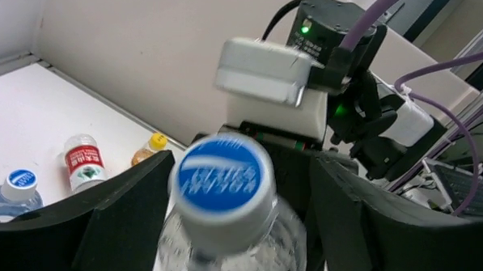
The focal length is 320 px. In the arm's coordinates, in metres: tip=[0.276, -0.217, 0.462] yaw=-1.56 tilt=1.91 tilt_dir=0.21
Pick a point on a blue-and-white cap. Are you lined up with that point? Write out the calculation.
Blue-and-white cap: at (223, 181)
Spot straight below the gripper: below the picture
Offset right in the picture ~ -0.015 m
Offset up in the picture ~ -0.049 m, after correcting for the viewing angle (in raw pixels, the point is above the landing spot)
Picture right, in the arm's axes = (cos(yaw), sin(yaw)) = (cos(-1.56), sin(-1.56)) = (0.011, -1.000)
Picture up, in the arm's axes = (-sin(yaw), cos(yaw)) = (1.000, 0.011)
Move = offset right * picture right + offset up * picture up = -0.015 * (0.011, -1.000) + (-0.049) * (1.000, 0.011) = (-0.049, 0.014) m
New position = tip + move = (0.276, -0.217) + (-0.049, 0.014) = (0.227, -0.203) m
Distance to move = sqrt((-0.049)**2 + 0.014**2) = 0.051 m
Lined up (within 0.02 m)? 0.051 >= 0.02, so no
